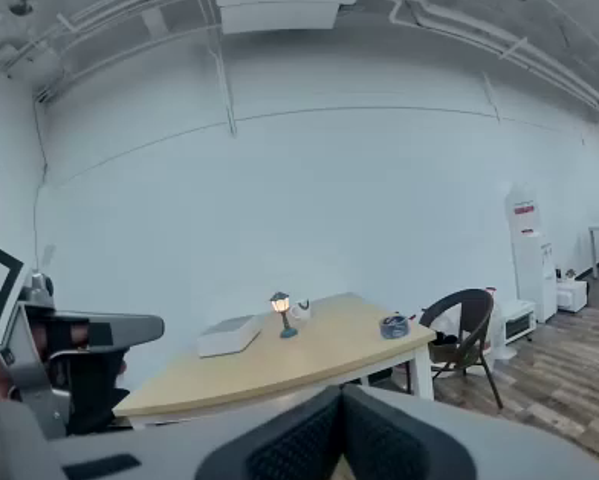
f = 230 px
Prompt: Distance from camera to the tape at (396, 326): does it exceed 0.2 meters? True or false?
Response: true

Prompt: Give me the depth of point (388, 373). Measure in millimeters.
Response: Maybe 1489 millimeters.

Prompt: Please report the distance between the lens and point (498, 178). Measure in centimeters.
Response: It's roughly 174.9 centimeters from the lens.

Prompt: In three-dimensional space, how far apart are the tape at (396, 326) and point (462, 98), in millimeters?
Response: My estimate is 2504 millimeters.

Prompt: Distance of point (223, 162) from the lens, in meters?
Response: Estimated at 1.639 meters.

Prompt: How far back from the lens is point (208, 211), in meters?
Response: The camera is 1.592 meters from point (208, 211).

